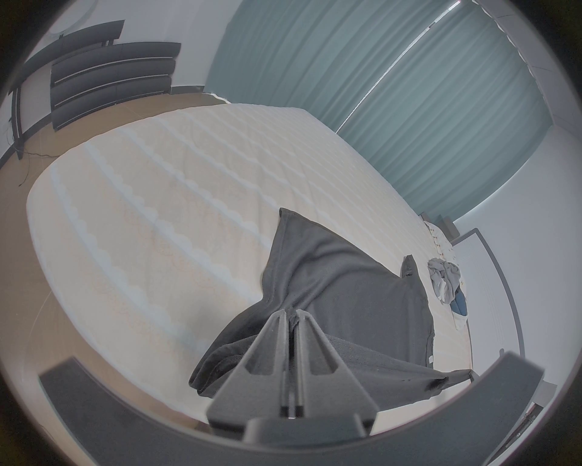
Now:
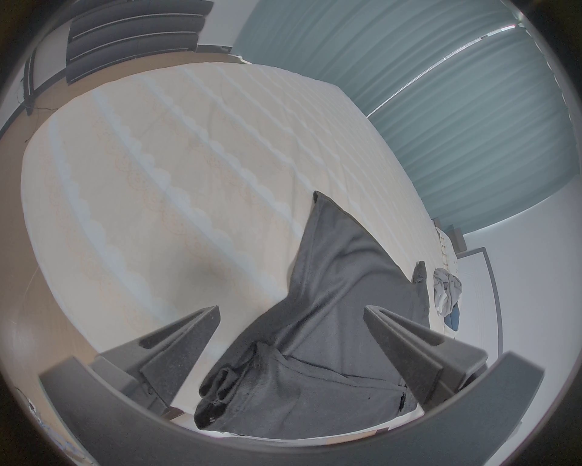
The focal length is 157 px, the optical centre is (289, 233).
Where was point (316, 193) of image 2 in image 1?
[280, 209]
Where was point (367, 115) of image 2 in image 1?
[336, 129]
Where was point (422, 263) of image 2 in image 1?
[410, 257]
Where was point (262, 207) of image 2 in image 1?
[233, 228]
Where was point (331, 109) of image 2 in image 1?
[296, 132]
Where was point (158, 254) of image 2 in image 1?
[152, 271]
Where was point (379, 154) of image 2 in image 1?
[350, 163]
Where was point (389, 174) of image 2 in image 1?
[362, 180]
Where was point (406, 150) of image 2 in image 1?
[379, 155]
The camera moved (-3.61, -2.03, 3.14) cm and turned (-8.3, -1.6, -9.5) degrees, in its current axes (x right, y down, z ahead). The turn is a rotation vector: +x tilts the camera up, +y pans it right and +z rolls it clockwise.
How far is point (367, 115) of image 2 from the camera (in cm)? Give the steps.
Match in image 1: (336, 129)
Lens distortion: too large to triangulate
Estimated depth ≈ 109.8 cm
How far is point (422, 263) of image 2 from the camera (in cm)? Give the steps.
Match in image 1: (410, 257)
Lens distortion: too large to triangulate
Estimated depth ≈ 43.9 cm
